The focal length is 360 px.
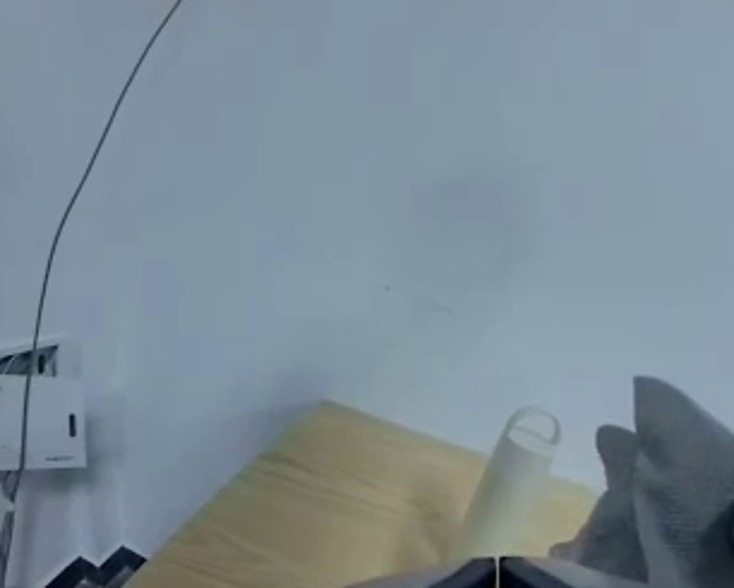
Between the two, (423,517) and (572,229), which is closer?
(423,517)

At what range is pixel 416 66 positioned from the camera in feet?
2.183

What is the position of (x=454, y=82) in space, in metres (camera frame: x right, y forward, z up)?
(0.140, 0.648, 0.402)

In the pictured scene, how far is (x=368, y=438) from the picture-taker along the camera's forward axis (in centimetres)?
59.1

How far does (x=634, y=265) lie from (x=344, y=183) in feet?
1.848

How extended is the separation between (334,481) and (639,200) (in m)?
0.711

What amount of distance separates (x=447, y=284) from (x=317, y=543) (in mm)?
466

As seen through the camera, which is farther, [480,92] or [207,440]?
[207,440]

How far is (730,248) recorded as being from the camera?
1.653 feet

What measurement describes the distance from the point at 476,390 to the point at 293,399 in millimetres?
359

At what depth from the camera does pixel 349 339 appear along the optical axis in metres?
0.691

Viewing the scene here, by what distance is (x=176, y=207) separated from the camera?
777mm

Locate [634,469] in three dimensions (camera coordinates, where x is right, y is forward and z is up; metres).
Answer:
(0.114, 0.115, -0.075)

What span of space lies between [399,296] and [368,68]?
0.444 meters

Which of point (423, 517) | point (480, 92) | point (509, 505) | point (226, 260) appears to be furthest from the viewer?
point (226, 260)

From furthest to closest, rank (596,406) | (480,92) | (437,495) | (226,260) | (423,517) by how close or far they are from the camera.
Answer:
(226,260) → (480,92) → (596,406) → (437,495) → (423,517)

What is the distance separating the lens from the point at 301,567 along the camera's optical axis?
0.289m

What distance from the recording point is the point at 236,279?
0.746 m

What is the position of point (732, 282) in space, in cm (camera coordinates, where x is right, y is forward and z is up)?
(72.3, 50.0, 6.8)

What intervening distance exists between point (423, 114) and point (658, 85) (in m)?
0.476

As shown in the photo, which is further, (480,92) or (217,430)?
(217,430)

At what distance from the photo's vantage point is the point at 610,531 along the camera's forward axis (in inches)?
4.36

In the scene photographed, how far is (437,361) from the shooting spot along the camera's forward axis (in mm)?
651
